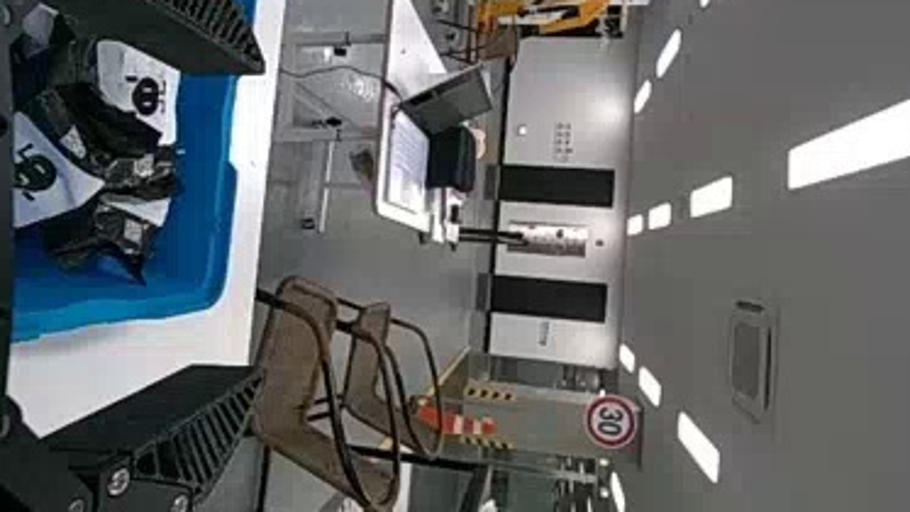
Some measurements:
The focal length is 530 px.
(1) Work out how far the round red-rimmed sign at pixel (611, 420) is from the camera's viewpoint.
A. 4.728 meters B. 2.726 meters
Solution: A
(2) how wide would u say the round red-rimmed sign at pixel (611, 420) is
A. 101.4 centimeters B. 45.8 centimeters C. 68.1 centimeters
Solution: B
